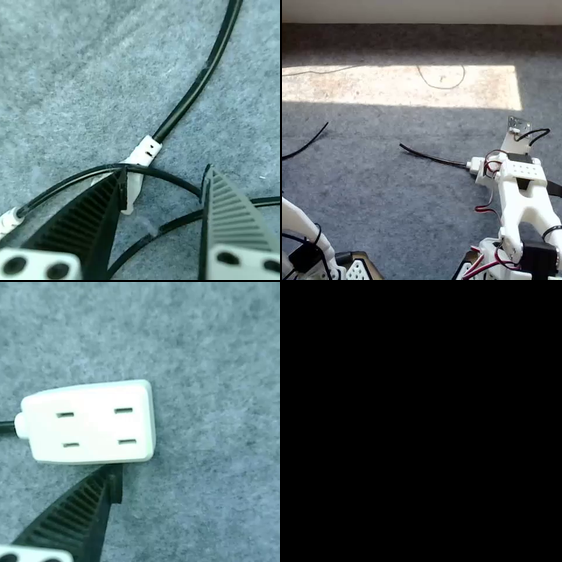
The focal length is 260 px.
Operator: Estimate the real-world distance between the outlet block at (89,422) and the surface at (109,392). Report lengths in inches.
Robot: 0.5
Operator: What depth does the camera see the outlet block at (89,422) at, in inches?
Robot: 3.8
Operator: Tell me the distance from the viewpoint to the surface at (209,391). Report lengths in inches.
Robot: 4.3
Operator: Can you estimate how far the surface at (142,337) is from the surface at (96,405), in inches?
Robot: 1.4
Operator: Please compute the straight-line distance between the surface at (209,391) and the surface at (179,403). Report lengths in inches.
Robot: 0.5
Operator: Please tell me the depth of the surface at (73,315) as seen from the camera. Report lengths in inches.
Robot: 4.1
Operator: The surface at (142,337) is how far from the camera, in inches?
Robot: 4.2
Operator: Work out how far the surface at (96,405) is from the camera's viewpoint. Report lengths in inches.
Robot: 3.7
